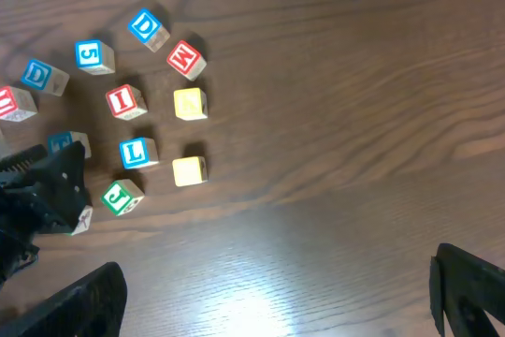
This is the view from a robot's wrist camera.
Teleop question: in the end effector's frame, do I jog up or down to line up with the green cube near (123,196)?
down
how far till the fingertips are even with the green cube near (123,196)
0.232 m
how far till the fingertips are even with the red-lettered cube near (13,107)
0.277 m
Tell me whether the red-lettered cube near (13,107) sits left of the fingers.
yes
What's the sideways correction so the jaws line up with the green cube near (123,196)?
0.170 m left
